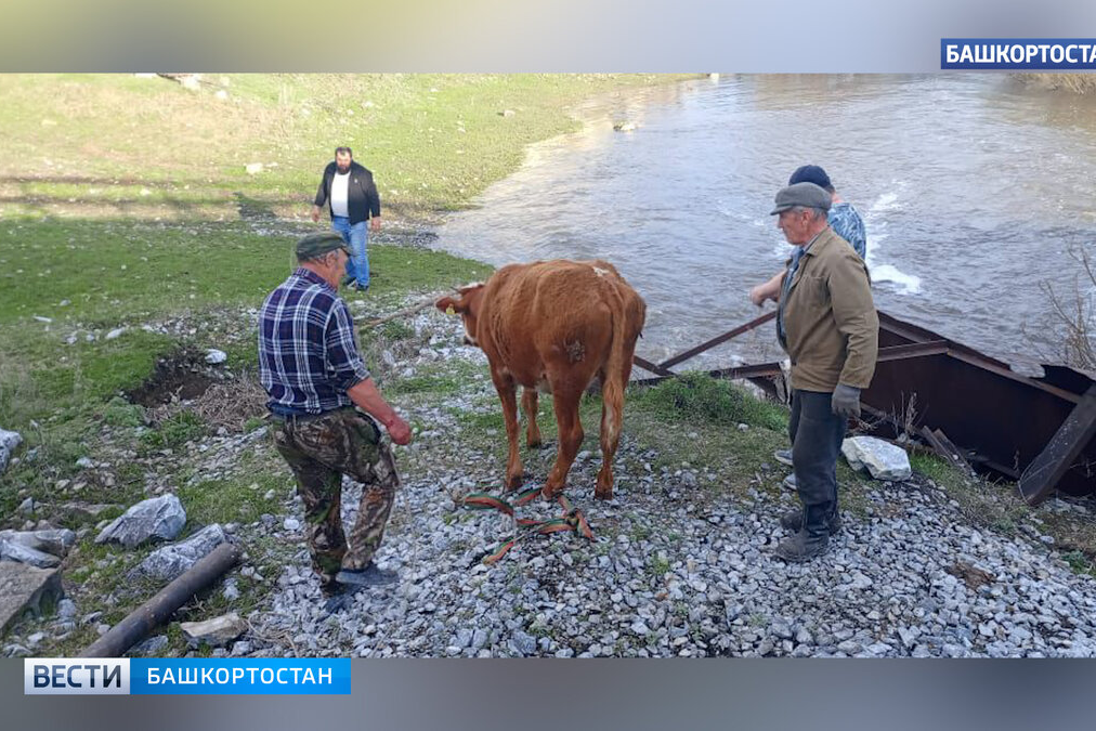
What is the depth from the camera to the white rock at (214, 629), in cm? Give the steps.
Edge pixels: (185, 638), (248, 625)
Real size across the line of sight ≈ 32.5 cm
Apparent size = √((248 − 185)² + (638 − 625)²) = 64 px
Focal length ≈ 730 px
Distance from the camera = focal length × real size / apparent size = 730 × 32.5 / 64 = 370.7 cm
